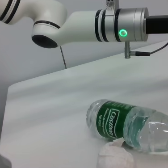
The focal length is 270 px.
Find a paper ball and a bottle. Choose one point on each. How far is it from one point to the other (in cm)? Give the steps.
Paper ball: at (114, 160), depth ≈ 32.4 cm
Bottle: at (140, 126), depth ≈ 37.1 cm
Offset in the image plane ≈ 5.0 cm
Depth offset = 37.1 - 32.4 = 4.7 cm
Straight-line distance = √(offset in the image plane² + depth offset²) = √(5.0² + 4.7²) = 6.9 cm
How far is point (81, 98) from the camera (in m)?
0.628
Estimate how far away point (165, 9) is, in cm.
91.0
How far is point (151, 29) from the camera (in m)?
0.443
